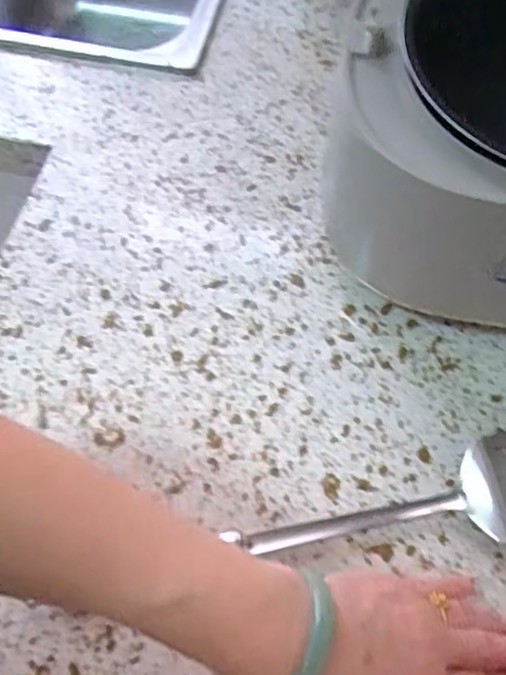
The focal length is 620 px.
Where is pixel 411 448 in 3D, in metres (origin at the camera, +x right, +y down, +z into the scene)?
(0.110, 0.076, 0.428)

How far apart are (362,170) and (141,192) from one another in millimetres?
187

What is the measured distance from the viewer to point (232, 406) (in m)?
0.446

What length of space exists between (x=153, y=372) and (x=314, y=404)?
11.8 cm

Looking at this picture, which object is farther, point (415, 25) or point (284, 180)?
point (284, 180)

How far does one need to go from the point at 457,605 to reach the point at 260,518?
0.131 m

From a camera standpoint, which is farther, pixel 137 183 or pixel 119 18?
pixel 119 18

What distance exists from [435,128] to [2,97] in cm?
41.3

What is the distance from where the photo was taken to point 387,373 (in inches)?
17.75

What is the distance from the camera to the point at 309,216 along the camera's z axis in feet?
1.675

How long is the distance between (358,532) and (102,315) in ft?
0.795

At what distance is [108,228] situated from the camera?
510 mm

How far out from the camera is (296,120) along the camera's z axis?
559 millimetres

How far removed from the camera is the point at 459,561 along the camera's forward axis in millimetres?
396

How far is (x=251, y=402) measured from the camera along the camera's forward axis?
0.446 m

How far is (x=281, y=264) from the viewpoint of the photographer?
0.492m

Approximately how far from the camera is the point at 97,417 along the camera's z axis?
1.462 feet

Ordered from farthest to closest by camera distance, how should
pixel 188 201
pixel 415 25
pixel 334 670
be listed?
pixel 188 201 > pixel 415 25 > pixel 334 670

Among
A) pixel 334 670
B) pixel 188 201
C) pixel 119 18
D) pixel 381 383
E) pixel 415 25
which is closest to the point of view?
pixel 334 670

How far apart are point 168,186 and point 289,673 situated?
1.244 ft

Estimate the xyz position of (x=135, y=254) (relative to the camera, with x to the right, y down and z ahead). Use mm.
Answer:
(-93, -67, 499)

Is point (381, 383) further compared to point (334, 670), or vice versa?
point (381, 383)

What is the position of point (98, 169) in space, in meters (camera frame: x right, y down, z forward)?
(-0.133, -0.146, 0.539)
